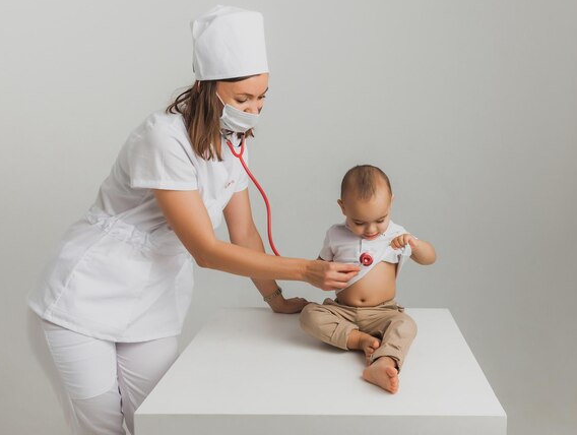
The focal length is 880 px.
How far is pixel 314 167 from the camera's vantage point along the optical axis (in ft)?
11.7

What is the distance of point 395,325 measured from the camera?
77.5 inches

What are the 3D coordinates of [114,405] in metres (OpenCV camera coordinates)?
(-0.40, 0.43, 2.04)

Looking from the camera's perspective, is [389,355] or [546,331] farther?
[546,331]

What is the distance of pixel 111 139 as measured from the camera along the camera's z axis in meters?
3.63

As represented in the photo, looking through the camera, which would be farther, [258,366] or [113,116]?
[113,116]

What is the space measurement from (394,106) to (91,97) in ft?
4.05

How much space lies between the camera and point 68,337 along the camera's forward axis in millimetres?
1953

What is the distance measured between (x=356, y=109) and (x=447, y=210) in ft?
1.81

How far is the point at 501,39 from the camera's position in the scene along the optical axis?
346 cm

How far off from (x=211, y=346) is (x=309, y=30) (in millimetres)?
1775

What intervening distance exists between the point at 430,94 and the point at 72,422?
2.04 meters

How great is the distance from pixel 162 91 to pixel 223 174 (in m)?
1.65

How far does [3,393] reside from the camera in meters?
3.14

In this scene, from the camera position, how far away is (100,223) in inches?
80.1

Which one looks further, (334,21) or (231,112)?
(334,21)

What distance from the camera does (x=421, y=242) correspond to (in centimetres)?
211

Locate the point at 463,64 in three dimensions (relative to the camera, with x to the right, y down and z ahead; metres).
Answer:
(0.69, -0.60, 3.48)

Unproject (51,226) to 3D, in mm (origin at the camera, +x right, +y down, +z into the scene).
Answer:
(-991, 36, 3685)

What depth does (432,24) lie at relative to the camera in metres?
3.45

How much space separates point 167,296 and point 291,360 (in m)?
0.36
